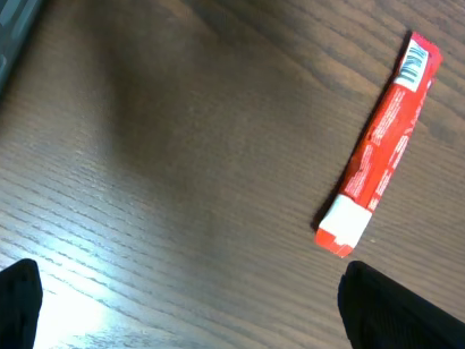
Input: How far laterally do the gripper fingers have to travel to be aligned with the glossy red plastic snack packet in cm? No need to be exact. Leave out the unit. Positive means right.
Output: +12
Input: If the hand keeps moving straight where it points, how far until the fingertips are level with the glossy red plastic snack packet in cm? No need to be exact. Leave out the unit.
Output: 14
